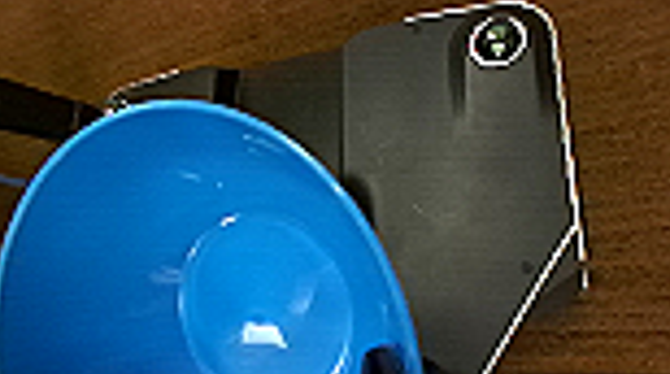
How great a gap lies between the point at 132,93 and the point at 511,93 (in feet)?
1.861

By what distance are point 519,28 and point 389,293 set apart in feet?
1.304

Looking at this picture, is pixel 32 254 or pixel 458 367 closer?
pixel 32 254

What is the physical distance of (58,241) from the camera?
0.155 meters

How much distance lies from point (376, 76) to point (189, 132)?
0.355 metres

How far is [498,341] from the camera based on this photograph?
363 millimetres

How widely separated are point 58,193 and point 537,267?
368 mm

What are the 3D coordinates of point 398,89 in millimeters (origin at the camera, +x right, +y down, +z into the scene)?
(72, -113, 454)

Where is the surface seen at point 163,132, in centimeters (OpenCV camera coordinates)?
(-6.3, -2.0, 14.4)

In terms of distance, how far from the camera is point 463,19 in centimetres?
43.5

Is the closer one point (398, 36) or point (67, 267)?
point (67, 267)

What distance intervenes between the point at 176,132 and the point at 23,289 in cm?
8.6

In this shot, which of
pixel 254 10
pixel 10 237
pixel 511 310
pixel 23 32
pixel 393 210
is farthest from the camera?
pixel 23 32

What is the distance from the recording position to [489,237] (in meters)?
0.384

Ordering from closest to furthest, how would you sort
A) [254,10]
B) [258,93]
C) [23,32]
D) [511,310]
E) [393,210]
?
[511,310] → [393,210] → [258,93] → [254,10] → [23,32]

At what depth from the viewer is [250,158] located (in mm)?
154

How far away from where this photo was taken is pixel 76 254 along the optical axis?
0.528 feet

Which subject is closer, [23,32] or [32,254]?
[32,254]

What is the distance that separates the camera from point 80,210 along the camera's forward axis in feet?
0.514

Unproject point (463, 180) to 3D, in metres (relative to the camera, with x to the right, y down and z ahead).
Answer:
(0.132, -0.007, 0.406)

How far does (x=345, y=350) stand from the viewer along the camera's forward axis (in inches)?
6.37

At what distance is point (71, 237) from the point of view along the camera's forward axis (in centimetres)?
15.8

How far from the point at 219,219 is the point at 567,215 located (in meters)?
0.322
